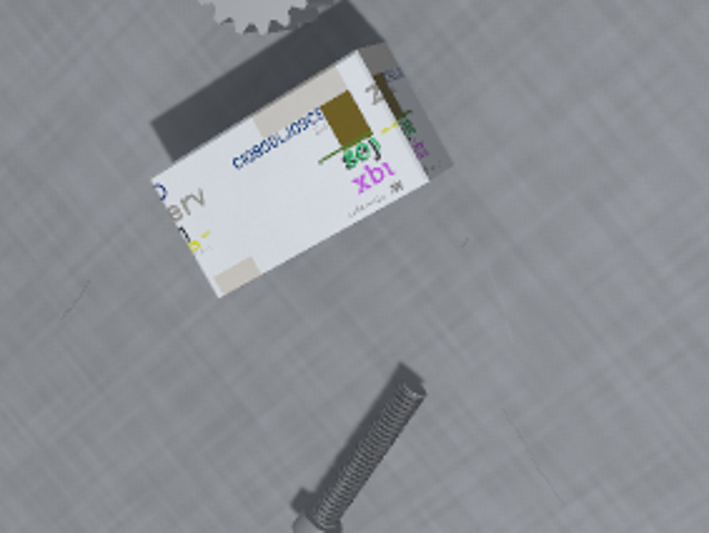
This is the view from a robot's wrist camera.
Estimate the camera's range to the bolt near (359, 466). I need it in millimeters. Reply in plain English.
Close to 367 mm.
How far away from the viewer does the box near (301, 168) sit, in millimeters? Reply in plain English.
About 335 mm from the camera.
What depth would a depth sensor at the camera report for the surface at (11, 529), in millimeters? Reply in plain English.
I'd say 416 mm.
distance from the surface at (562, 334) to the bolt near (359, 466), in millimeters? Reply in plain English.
Around 65 mm.
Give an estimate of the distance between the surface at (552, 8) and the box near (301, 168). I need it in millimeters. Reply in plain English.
Estimated: 71 mm.
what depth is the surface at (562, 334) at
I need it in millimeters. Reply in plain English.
Maybe 353 mm.
